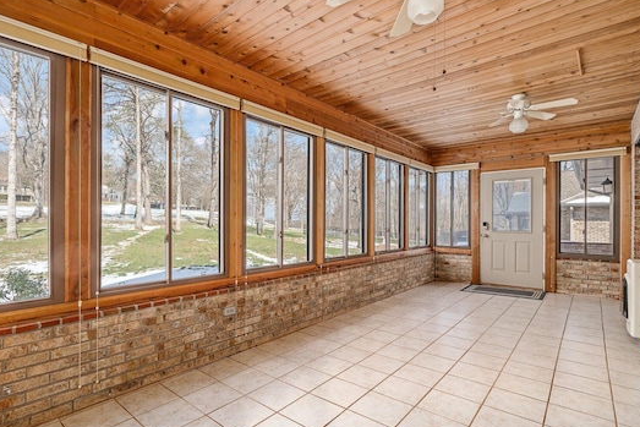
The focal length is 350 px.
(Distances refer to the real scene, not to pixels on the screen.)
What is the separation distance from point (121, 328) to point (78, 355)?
30 centimetres

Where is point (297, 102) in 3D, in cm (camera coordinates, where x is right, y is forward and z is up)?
(-27, 410, 131)

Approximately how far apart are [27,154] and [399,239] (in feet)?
17.9

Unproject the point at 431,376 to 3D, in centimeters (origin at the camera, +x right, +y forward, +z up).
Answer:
(90, 291, -133)

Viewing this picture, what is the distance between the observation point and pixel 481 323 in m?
4.40

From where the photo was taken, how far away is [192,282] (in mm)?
2928

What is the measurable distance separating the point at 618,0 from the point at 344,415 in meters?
3.38

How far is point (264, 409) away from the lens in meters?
2.31

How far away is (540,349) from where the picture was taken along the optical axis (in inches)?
141

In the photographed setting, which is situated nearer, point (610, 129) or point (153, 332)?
point (153, 332)

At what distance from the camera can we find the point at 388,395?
2558mm

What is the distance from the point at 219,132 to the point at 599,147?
595 centimetres

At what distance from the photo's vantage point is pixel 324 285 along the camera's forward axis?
4.36 meters

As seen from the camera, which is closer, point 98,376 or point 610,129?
point 98,376

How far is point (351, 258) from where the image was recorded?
5005 millimetres

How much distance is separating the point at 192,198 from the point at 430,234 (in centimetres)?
562

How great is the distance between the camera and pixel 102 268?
7.81 feet

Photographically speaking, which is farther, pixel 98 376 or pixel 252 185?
pixel 252 185

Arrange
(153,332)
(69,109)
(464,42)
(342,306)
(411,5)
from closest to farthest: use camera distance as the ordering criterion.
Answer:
(411,5) → (69,109) → (153,332) → (464,42) → (342,306)

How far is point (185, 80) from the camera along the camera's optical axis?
9.34 feet

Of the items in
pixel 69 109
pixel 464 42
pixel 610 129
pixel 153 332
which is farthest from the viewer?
pixel 610 129

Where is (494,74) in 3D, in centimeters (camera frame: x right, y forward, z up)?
(179, 372, 144)

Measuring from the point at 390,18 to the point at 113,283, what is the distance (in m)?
2.87
